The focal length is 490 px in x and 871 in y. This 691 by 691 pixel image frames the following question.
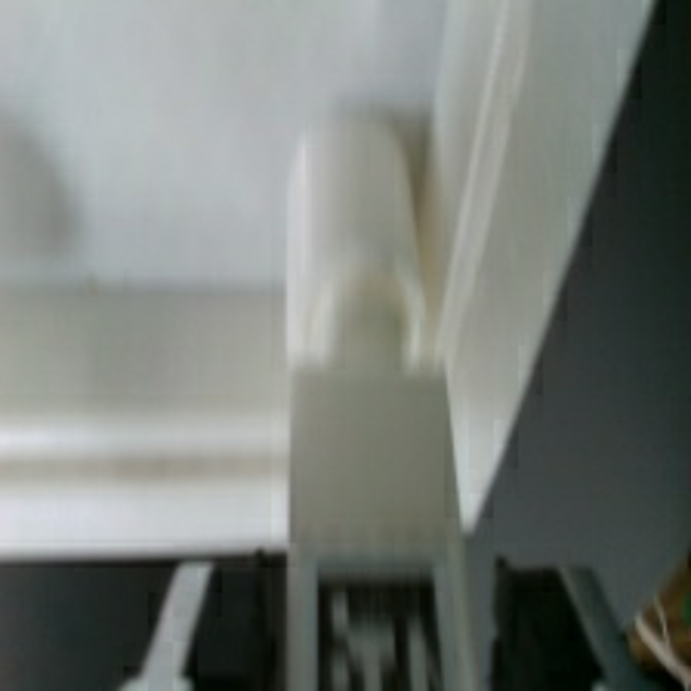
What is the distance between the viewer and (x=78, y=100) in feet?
0.376

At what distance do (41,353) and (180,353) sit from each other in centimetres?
3.7

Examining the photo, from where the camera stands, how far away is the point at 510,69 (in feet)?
0.307

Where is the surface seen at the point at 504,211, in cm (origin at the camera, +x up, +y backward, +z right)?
(1.6, -11.0, 3.5)

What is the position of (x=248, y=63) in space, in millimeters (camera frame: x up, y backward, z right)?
(36, -114, -24)

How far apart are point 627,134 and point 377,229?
76 millimetres

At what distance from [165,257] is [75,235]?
0.91 inches

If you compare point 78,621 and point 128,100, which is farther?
point 78,621

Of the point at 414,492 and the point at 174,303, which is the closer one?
the point at 414,492

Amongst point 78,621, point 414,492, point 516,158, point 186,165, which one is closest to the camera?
point 414,492

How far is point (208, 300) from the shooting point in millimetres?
142

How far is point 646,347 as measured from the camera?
0.179m

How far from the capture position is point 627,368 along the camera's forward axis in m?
0.184

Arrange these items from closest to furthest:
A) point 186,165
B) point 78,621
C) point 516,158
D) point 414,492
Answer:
point 414,492 → point 516,158 → point 186,165 → point 78,621

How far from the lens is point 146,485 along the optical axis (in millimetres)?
136

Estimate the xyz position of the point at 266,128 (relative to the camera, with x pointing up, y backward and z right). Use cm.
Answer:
(3.0, -12.2, -2.1)

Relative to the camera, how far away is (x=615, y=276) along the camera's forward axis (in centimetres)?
16.0

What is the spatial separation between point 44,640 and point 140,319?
0.611 feet

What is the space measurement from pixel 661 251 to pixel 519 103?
0.293ft

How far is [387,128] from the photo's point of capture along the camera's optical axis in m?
0.123

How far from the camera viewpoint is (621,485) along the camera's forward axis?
0.227m

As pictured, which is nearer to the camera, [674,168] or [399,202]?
[399,202]

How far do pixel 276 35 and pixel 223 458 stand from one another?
6.6cm
